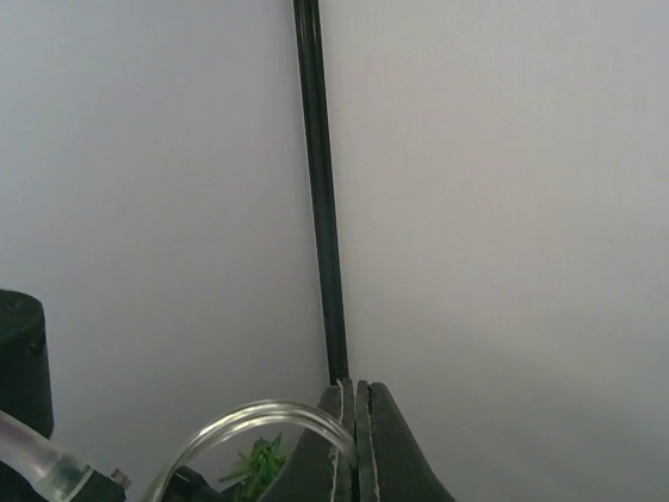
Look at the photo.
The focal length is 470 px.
Relative to the camera, pixel (x=595, y=458) sits at a depth of 50.5 centimeters.
Depth comparison of pixel (x=434, y=188) and pixel (x=555, y=199): the farther is pixel (x=434, y=188).
Measured from the camera, pixel (x=479, y=228) is 55.8 centimeters away.
In this image, the depth of pixel (x=366, y=305) is roughly 81.1 centimeters.
The distance from pixel (x=366, y=305) to pixel (x=564, y=400) is 36.3 centimeters.
In camera coordinates, pixel (x=564, y=400) has a depth of 51.9 centimeters.
Pixel (x=547, y=138) sits 45.5 centimeters from the camera.
